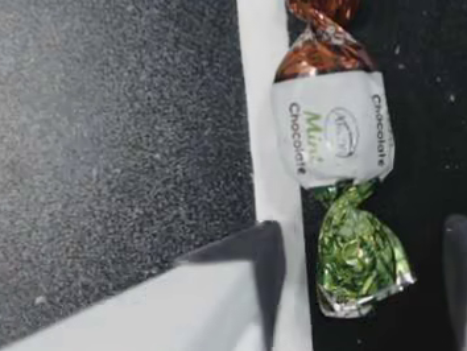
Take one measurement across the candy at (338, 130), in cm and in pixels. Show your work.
Actual span: about 1.9 cm
Opposite edges: (278, 141), (389, 122)
Span in pixels = sqrt((389 - 278)^2 + (141 - 122)^2) = 113 px
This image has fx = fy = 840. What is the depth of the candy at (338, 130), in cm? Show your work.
Depth = focal length * actual span / span in pixels = 840 * 1.9 / 113 = 14.1 cm
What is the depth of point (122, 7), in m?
0.155
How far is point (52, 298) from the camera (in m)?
0.160
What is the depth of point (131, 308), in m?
0.086
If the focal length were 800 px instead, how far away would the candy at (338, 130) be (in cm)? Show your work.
Depth = focal length * actual span / span in pixels = 800 * 1.9 / 113 = 13.5 cm
